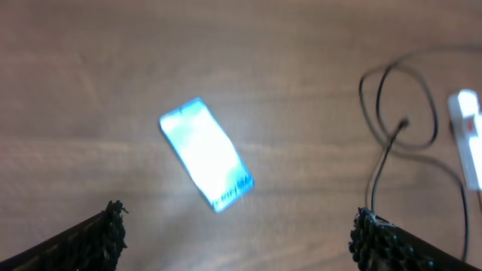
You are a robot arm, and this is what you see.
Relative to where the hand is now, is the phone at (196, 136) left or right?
left
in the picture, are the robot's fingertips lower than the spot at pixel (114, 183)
yes
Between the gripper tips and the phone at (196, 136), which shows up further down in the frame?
the gripper tips
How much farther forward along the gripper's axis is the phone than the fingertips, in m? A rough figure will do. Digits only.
0.26
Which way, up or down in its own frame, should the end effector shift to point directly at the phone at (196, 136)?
down
